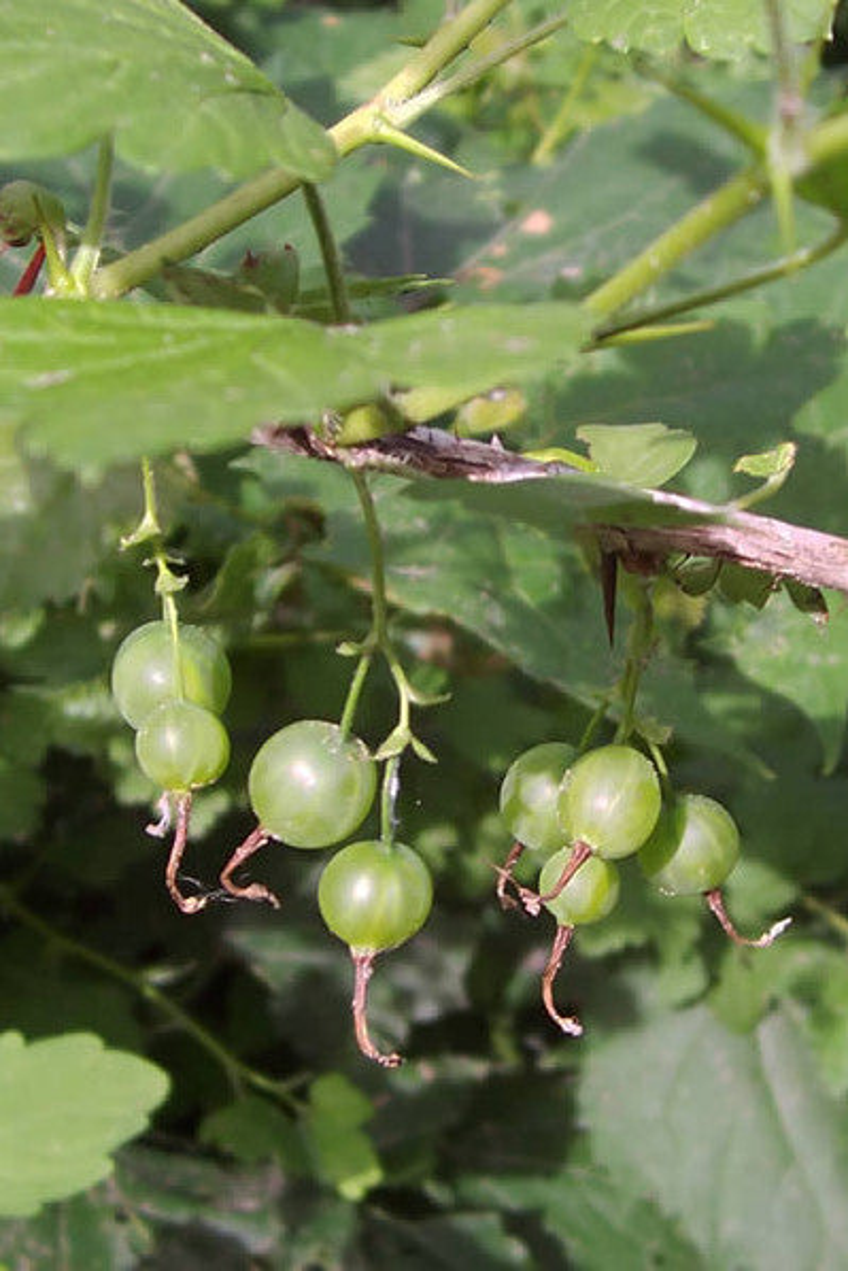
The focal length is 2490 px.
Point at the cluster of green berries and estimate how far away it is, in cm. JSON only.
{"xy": [279, 793], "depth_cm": 21.9}
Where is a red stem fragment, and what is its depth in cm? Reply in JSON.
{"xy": [362, 1010], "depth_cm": 21.7}
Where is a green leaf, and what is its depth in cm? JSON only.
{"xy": [638, 451], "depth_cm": 22.3}
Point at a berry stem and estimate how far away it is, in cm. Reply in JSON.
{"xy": [636, 657], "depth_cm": 22.1}
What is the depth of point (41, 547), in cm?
20.5
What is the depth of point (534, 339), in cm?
18.3
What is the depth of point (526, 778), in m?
0.230
